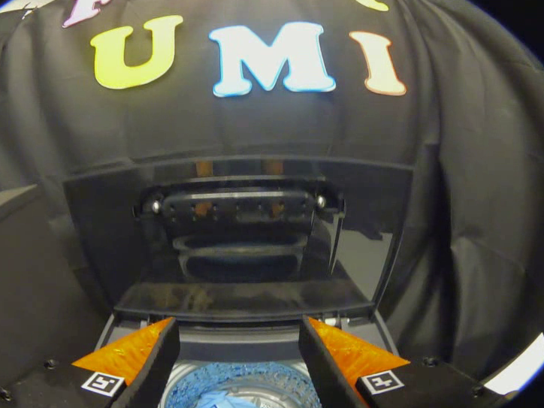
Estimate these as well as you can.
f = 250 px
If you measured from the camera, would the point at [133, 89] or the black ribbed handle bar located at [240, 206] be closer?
the black ribbed handle bar located at [240, 206]
